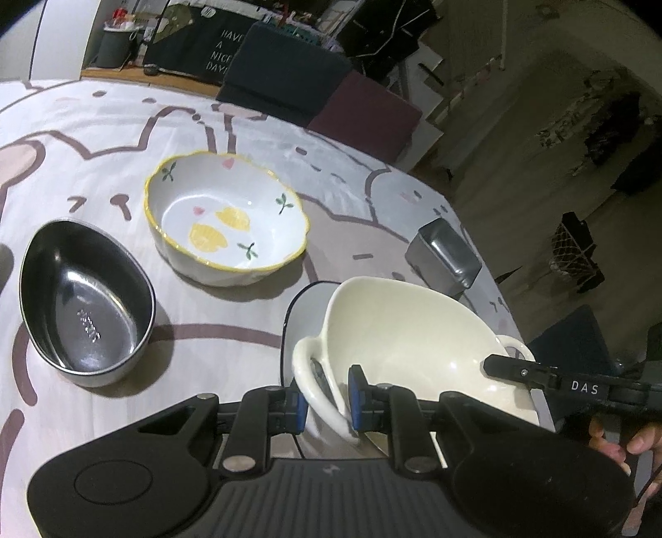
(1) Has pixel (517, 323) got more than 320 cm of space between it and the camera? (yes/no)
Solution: No.
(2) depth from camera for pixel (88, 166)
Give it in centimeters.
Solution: Its depth is about 21.8 cm.
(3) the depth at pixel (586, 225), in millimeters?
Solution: That's 1348 mm.
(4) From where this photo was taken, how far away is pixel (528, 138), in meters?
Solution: That's 1.968 m.
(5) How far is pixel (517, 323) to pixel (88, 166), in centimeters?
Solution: About 254.0 cm.
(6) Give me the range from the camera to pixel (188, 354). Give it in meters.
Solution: Its depth is about 0.195 m.
